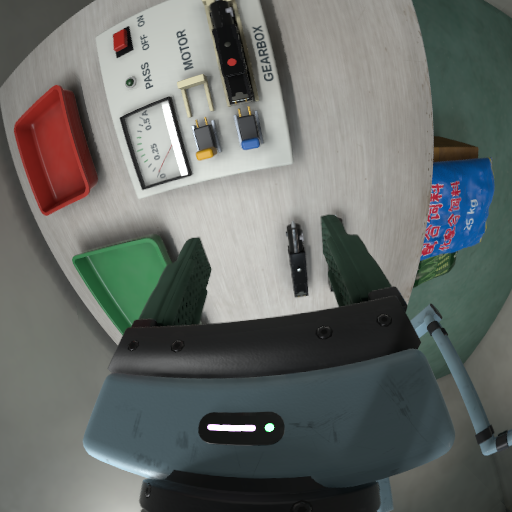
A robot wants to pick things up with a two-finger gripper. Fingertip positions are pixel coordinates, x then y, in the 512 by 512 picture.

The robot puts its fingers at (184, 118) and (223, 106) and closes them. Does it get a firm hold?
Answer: No

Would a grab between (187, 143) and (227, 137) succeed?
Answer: Yes

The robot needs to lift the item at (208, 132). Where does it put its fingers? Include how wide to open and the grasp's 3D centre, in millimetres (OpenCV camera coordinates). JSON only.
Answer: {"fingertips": [[188, 141], [224, 132]], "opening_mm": 41, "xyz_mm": [-52, -126, 219]}

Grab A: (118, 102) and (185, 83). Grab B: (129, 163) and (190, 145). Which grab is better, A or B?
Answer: B

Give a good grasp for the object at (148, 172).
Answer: [[125, 151], [186, 128]]

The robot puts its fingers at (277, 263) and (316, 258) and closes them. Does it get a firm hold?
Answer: Yes

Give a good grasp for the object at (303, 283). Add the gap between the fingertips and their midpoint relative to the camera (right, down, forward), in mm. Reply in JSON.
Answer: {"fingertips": [[282, 261], [311, 256]], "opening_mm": 45, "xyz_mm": [62, 4, 345]}

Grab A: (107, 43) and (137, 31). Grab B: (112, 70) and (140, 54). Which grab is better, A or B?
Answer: A

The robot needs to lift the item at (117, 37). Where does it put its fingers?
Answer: [[108, 47], [136, 33]]

